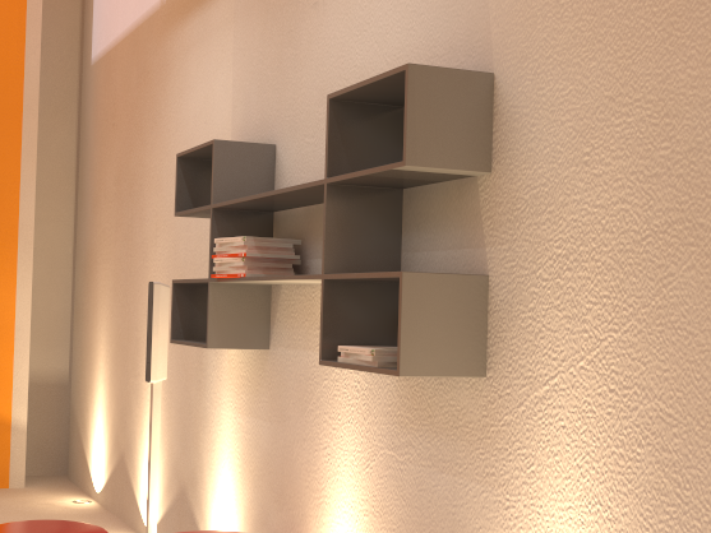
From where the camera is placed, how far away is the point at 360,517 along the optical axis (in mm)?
3566

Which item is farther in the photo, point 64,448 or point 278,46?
point 64,448

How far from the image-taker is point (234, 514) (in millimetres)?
4593

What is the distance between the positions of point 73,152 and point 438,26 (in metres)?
5.05

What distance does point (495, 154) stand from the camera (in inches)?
117

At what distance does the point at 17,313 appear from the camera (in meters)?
7.12

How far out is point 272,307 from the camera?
14.1ft

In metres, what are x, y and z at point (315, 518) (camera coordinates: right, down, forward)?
(-0.14, 0.86, 3.87)

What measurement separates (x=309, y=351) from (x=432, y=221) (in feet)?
3.04

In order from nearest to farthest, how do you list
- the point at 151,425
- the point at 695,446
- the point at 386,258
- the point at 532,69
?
the point at 695,446 < the point at 532,69 < the point at 386,258 < the point at 151,425

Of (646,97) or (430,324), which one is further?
(430,324)

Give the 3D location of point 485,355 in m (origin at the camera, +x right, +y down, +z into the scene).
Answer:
(0.33, 0.23, 2.96)

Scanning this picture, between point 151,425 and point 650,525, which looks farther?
point 151,425

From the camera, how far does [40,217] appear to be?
769 cm

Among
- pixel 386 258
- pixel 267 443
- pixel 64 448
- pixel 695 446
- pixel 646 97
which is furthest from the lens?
pixel 64 448

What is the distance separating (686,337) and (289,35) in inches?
93.7

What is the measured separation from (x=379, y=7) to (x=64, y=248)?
4711 millimetres

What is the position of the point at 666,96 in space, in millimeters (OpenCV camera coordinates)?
(635, -350, 2403)

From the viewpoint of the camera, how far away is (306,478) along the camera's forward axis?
13.0 feet

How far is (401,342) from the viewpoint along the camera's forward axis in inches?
112

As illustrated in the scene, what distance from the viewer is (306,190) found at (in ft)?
11.5

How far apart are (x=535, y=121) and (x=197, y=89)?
109 inches

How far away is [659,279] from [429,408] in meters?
0.99
